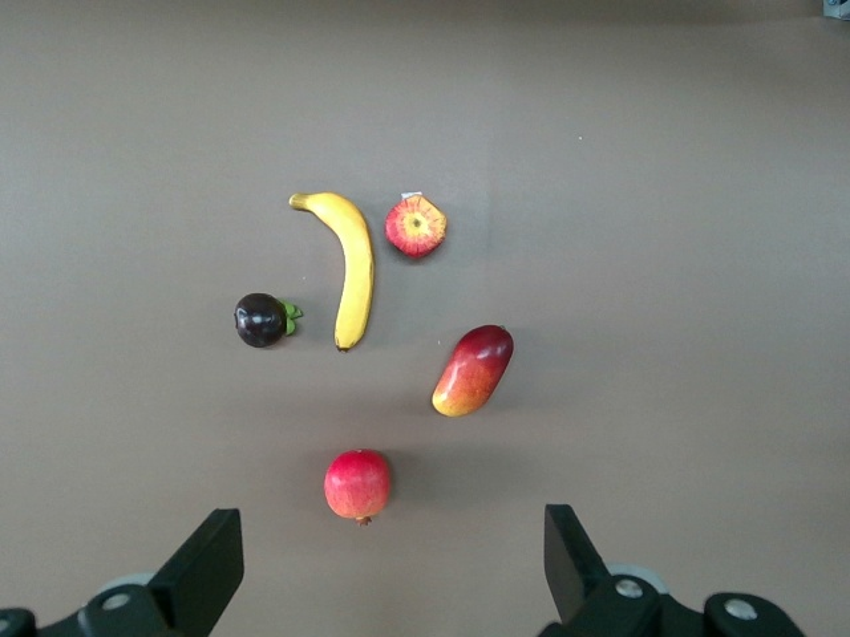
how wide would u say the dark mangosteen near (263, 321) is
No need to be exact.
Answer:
It measures about 66 millimetres.
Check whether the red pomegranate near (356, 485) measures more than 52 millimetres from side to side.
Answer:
yes
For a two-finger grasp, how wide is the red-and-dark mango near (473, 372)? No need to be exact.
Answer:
Best guess: 61 millimetres.
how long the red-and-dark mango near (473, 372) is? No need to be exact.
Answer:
Maybe 117 millimetres.
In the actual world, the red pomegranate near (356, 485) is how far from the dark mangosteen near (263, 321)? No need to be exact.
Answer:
Best guess: 211 millimetres.
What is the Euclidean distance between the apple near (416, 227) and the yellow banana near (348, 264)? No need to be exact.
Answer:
That's roughly 91 millimetres.
